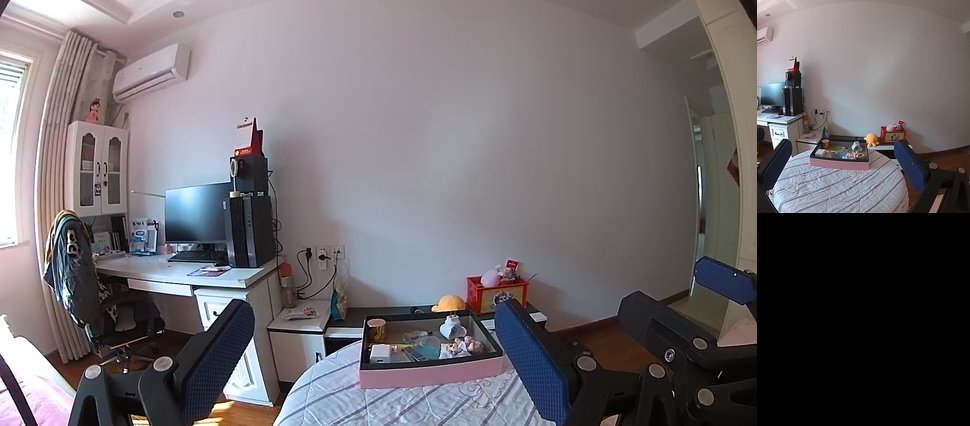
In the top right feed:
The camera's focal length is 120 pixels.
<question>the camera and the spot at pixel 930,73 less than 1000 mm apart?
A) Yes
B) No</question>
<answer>B</answer>
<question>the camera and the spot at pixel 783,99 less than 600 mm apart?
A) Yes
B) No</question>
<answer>B</answer>
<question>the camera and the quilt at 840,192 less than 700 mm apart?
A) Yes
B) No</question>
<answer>A</answer>
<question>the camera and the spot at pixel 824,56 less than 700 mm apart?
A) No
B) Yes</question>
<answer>A</answer>
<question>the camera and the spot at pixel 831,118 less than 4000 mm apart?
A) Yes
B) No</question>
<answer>A</answer>
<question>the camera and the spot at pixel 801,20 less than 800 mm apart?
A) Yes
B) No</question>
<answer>B</answer>
